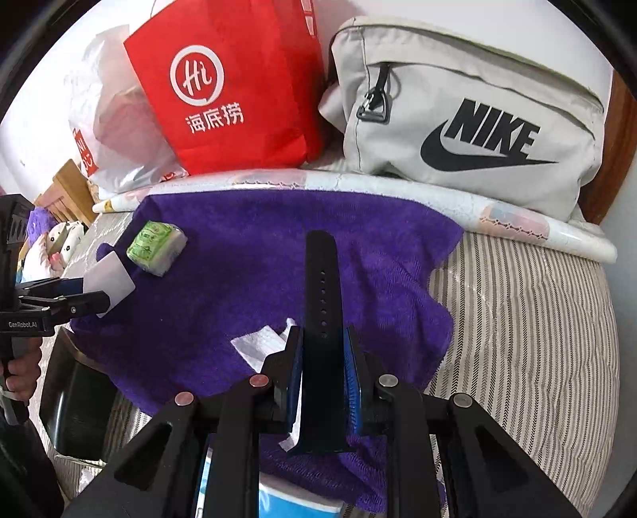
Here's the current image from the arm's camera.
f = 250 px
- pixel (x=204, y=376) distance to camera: 16.0 centimeters
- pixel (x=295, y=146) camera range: 26.1 centimeters
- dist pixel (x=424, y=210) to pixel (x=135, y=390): 27.9 centimeters
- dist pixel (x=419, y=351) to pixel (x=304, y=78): 27.9 centimeters
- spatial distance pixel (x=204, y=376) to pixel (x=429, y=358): 16.0 centimeters
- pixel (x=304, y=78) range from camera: 20.8 centimeters
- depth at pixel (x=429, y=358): 12.5 centimeters
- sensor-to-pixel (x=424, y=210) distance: 17.8 centimeters
